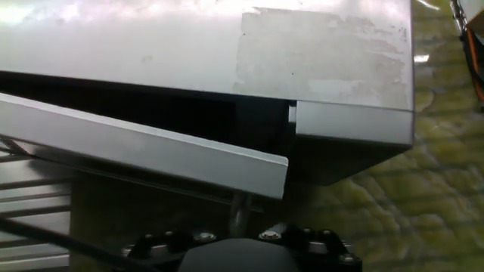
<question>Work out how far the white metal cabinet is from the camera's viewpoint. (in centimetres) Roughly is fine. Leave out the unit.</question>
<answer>24</answer>
